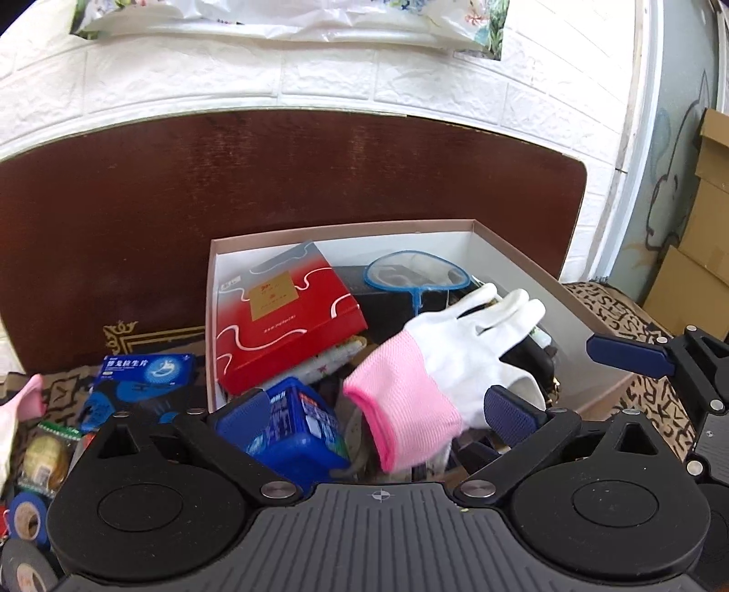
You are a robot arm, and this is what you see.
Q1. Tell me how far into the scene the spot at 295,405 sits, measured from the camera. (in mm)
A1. It's roughly 191 mm from the lens.

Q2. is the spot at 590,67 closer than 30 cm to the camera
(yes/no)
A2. no

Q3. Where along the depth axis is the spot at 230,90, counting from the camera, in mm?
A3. The spot at 230,90 sits about 253 mm away.

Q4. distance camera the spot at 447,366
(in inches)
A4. Approximately 8.6 in.

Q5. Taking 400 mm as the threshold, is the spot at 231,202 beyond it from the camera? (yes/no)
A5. no

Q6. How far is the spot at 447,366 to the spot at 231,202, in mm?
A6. Around 245 mm, point to point.

